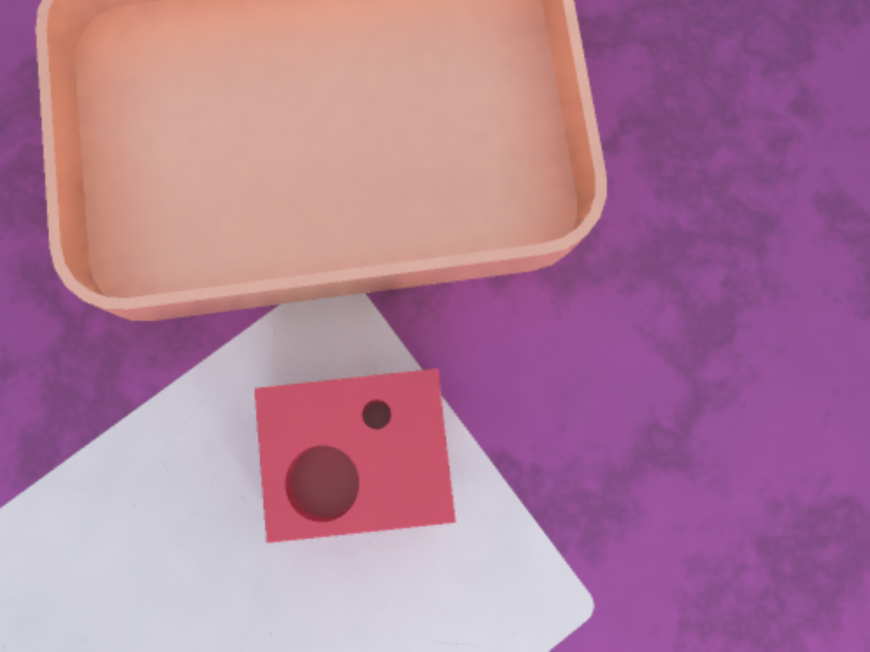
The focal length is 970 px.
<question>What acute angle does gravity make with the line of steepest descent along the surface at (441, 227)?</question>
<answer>approximately 90°</answer>
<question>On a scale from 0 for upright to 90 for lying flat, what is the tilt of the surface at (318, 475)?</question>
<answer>approximately 90°</answer>
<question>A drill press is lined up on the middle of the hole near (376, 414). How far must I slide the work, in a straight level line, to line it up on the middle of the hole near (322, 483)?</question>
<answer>approximately 4.1cm</answer>
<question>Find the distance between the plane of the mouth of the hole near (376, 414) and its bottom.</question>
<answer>approximately 2.8cm</answer>
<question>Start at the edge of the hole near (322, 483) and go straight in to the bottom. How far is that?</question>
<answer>approximately 2.6cm</answer>
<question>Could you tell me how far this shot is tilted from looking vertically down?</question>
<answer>approximately 7°</answer>
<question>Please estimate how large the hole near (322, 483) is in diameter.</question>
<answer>approximately 3.6cm</answer>
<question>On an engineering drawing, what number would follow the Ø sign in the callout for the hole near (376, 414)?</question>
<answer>approximately 1.4cm</answer>
